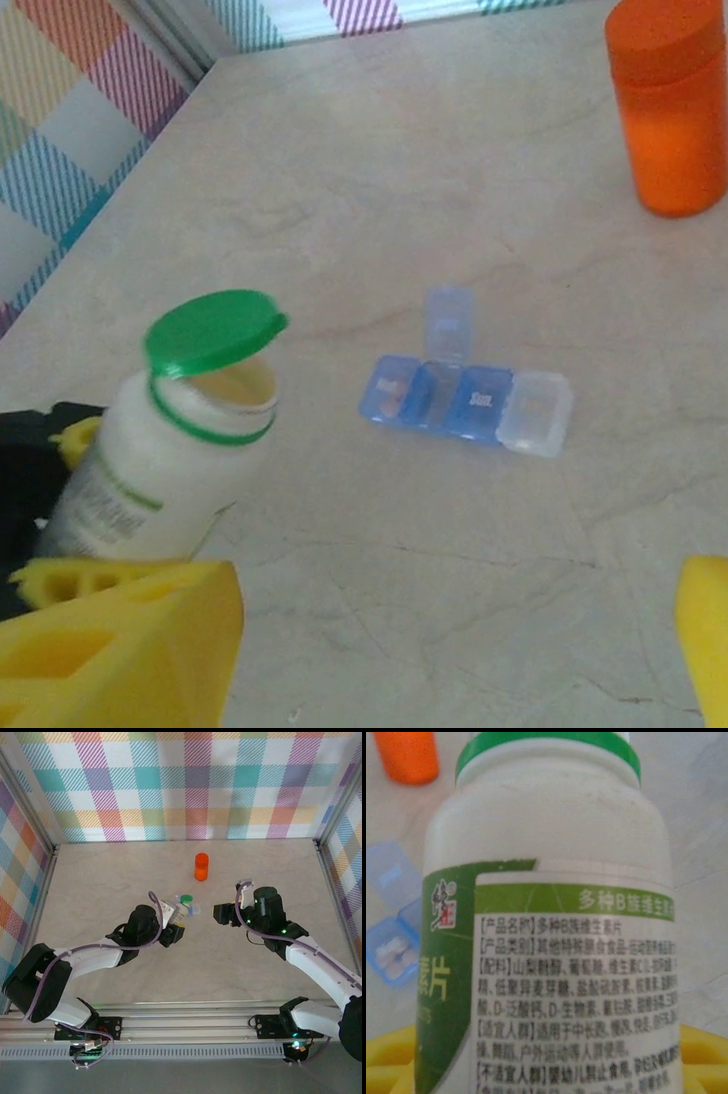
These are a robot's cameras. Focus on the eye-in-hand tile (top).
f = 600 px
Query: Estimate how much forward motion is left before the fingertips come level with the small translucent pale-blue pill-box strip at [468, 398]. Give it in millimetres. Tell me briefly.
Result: It's 201mm.
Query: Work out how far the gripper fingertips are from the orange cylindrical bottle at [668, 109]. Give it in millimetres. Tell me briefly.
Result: 263mm in a straight line.
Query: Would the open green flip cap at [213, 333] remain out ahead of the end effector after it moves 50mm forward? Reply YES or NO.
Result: YES.
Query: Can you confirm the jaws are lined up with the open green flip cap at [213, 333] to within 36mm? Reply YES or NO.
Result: NO.
